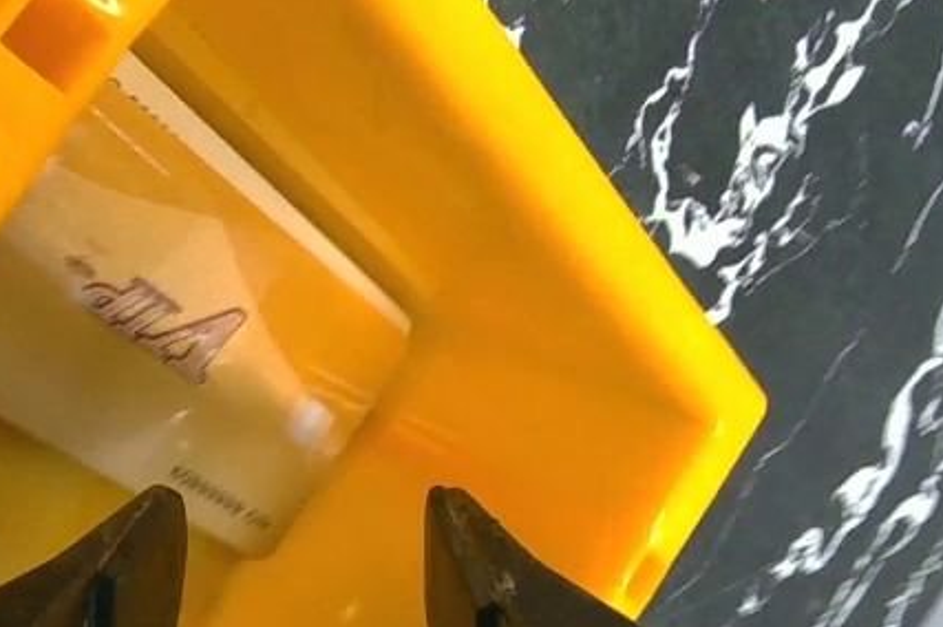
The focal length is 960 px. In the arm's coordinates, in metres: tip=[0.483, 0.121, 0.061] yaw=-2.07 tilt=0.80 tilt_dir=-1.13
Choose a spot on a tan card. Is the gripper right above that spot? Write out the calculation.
Tan card: pixel (162, 330)
Going straight down, the gripper lands at: (212, 452)
Error right in the picture: about -0.009 m
Error up in the picture: about 0.023 m
Picture right, in the arm's axes = (cos(yaw), sin(yaw)) = (cos(-2.07), sin(-2.07)) = (-0.479, -0.878)
Picture up, in the arm's axes = (-sin(yaw), cos(yaw)) = (0.878, -0.479)
Move = error right * picture right + error up * picture up = -0.009 * (-0.479, -0.878) + 0.023 * (0.878, -0.479) = (0.025, -0.003) m
New position = tip + move = (0.483, 0.121) + (0.025, -0.003) = (0.508, 0.118) m
Length of the move = sqrt(0.025^2 + (-0.003)^2) = 0.025 m
Lined up (within 0.02 m)? 0.025 >= 0.02, so no
